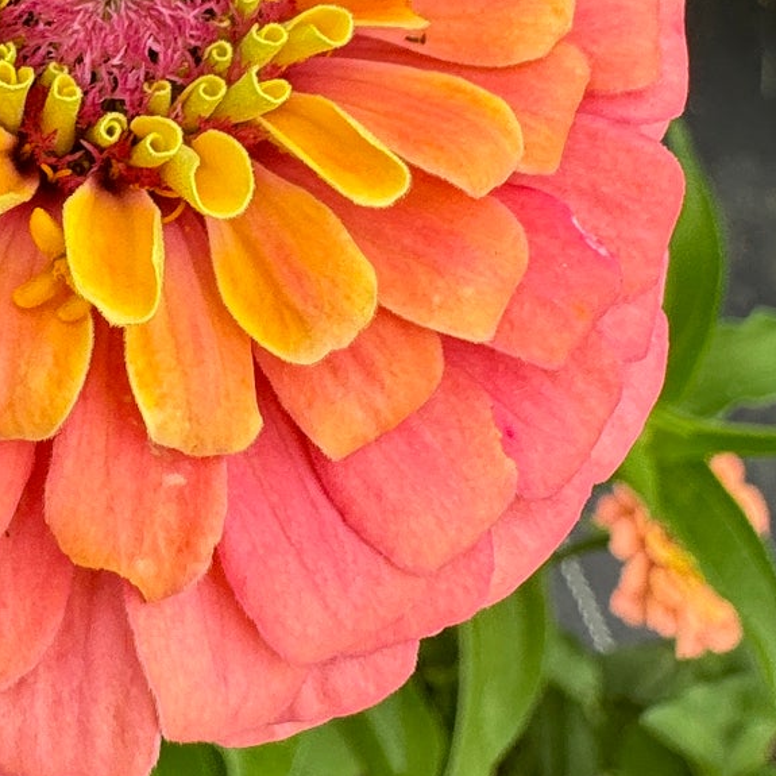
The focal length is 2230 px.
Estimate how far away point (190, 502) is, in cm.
18.7
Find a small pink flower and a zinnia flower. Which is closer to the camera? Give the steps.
Small pink flower: pixel (671, 567), depth ≈ 30.0 cm
Zinnia flower: pixel (47, 138), depth ≈ 20.1 cm
Depths: 20.1 < 30.0
Closer to the camera: zinnia flower
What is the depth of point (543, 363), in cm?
19.8
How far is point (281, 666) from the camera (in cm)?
19.5
